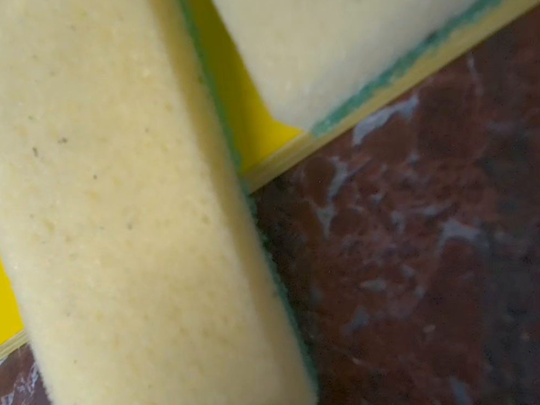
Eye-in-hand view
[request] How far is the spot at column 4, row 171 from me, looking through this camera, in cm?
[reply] Approximately 9.4 centimetres.
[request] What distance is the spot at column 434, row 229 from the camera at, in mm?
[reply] 79 millimetres.
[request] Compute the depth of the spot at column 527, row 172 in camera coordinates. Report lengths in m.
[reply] Estimated at 0.074 metres.
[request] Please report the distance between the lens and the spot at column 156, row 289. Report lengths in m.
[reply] Looks like 0.078 metres.
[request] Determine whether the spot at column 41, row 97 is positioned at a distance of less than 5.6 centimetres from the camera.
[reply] No.
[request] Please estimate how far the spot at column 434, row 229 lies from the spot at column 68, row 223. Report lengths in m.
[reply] Straight line: 0.084 metres.
